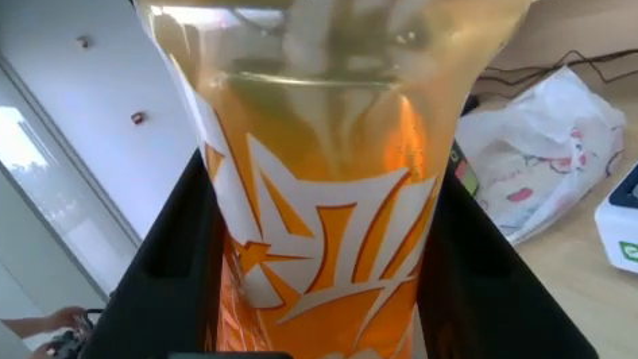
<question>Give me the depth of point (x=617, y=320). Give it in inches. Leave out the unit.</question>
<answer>12.9</answer>
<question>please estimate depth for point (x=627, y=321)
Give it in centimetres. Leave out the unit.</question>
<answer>32.2</answer>
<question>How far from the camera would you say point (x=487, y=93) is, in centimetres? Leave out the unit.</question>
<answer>90.7</answer>
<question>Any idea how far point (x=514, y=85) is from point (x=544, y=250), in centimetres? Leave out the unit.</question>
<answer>52.8</answer>
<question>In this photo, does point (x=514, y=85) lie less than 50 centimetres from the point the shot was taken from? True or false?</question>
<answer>false</answer>
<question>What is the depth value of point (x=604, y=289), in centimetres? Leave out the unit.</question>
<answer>35.4</answer>
